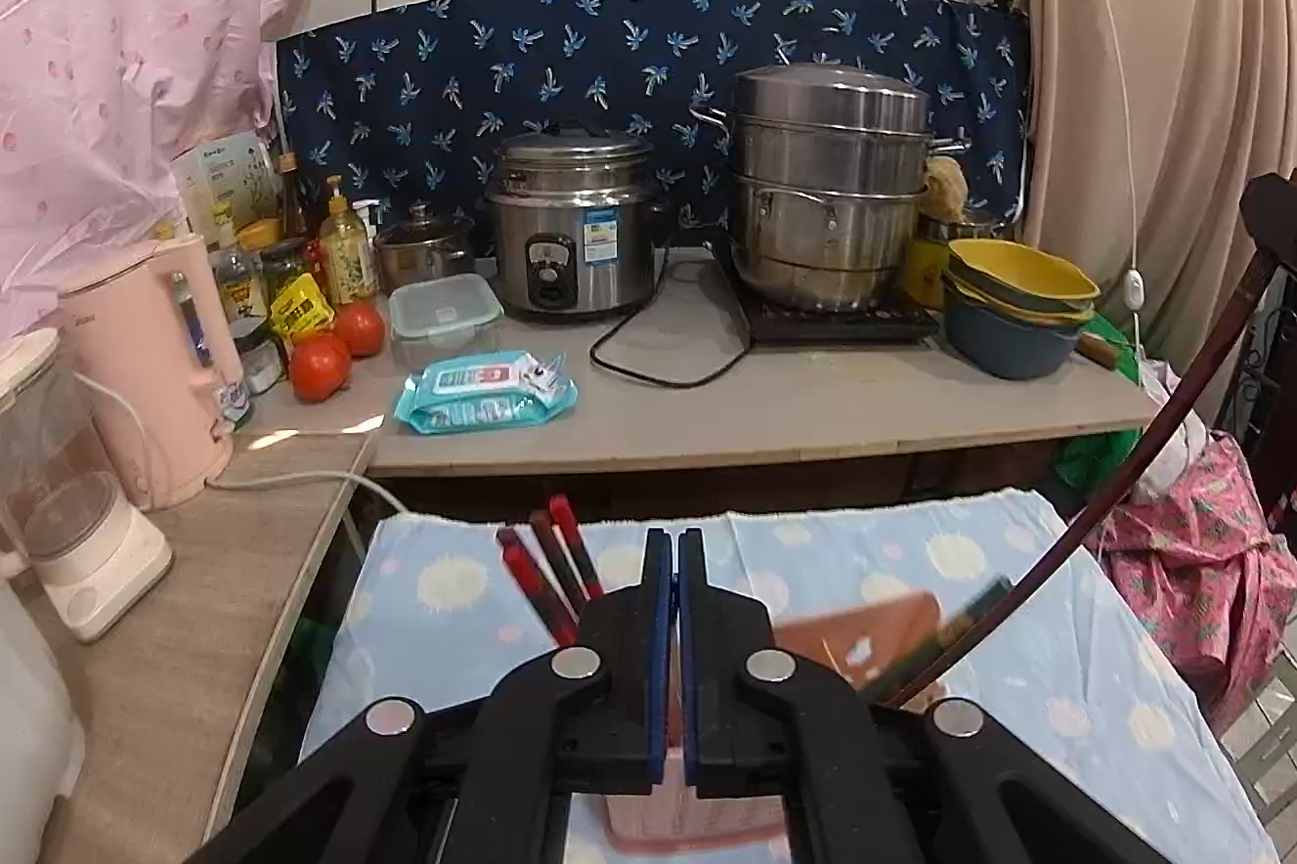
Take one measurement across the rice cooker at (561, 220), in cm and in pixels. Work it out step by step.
True span ≈ 22.5 cm
Edge pixels: (494, 220), (651, 220)
Span in the image = 651 - 494 = 157 px
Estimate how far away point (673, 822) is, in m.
0.260
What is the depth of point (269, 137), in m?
0.897
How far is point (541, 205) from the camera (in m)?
0.768
